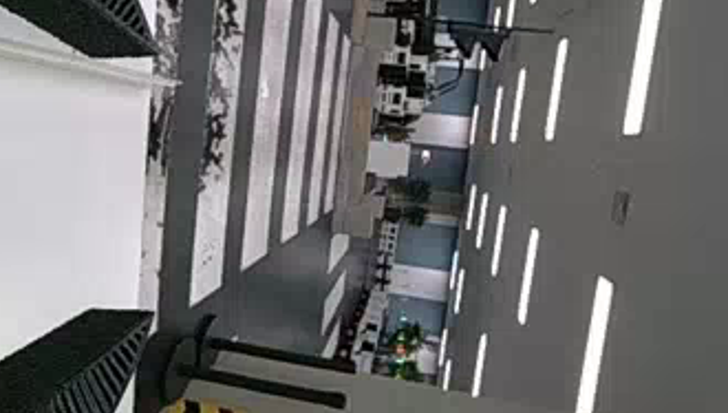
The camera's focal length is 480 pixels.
Query: quick q: the surface at x=411, y=91 under 20 ft from the cam?
[1] No
[2] Yes
Result: 1
Query: Is the camera more than 4 ft away from the surface at x=212, y=339?
[1] Yes
[2] No
Result: 1
Query: Report the depth value at the surface at x=248, y=403.
[1] 4.6 ft
[2] 8.3 ft
Result: 2
